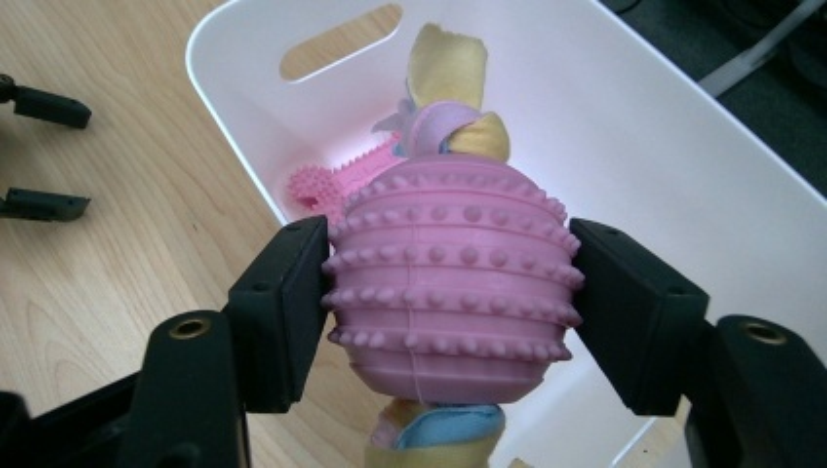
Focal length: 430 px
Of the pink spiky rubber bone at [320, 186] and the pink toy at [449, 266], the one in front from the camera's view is the pink toy.
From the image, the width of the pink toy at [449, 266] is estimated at 48 mm.
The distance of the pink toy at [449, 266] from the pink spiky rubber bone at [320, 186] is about 219 mm.
